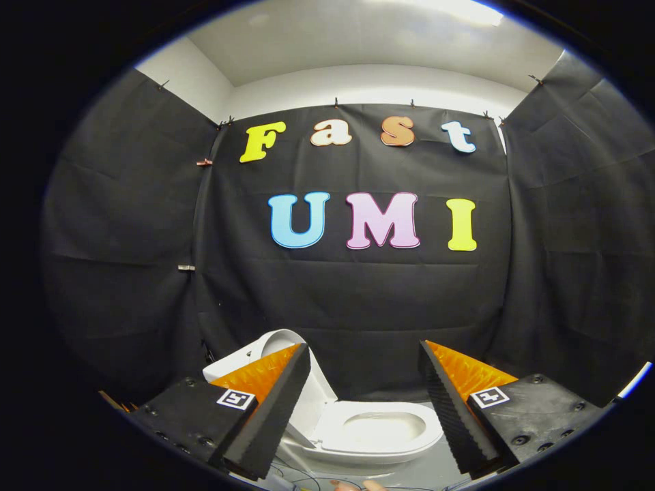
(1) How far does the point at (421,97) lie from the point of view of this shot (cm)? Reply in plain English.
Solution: The point at (421,97) sits 120.6 cm from the camera.
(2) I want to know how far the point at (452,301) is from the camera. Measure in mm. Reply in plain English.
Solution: The point at (452,301) is at a depth of 891 mm.
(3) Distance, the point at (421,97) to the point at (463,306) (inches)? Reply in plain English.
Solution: The real-world distance between the point at (421,97) and the point at (463,306) is approximately 65.6 in.
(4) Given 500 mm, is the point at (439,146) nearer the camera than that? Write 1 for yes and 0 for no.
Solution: 0
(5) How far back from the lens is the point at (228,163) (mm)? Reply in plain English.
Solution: From the lens, the point at (228,163) is about 1243 mm away.
